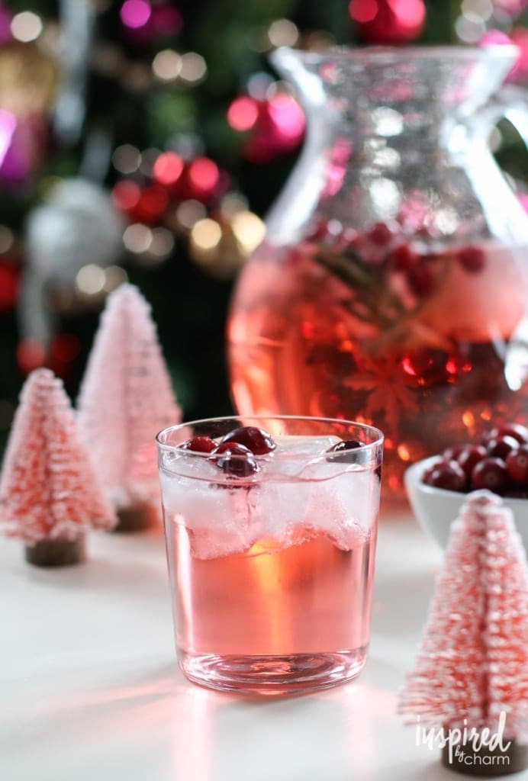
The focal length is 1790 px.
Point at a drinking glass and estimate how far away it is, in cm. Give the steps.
Position in the image: (272, 552)
Endpoints: (265, 692), (278, 416)
Size in pixels = √((278 - 265)² + (692 - 416)²) = 276 px
True size ≈ 9.4 cm
Depth = focal length · true size / size in pixels = 1790 · 9.4 / 276 = 61.0 cm
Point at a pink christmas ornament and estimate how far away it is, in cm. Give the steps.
Position in the image: (127, 406)
Endpoints: (125, 284), (130, 528)
Size in pixels = √((130 - 125)² + (528 - 284)²) = 244 px
True size ≈ 10.7 cm
Depth = focal length · true size / size in pixels = 1790 · 10.7 / 244 = 78.5 cm
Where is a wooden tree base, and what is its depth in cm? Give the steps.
Position in the image: (56, 552)
Endpoints: (26, 555), (85, 549)
Size in pixels = √((85 - 26)² + (555 - 549)²) = 59 px
True size ≈ 2.4 cm
Depth = focal length · true size / size in pixels = 1790 · 2.4 / 59 = 72.8 cm
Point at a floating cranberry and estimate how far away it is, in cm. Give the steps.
Position in the image: (252, 439)
Endpoints: (226, 434), (275, 445)
Size in pixels = √((275 - 226)² + (445 - 434)²) = 50 px
True size ≈ 1.8 cm
Depth = focal length · true size / size in pixels = 1790 · 1.8 / 50 = 64.4 cm
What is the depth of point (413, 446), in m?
0.760
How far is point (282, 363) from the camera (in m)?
0.790
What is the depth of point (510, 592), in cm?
55.6
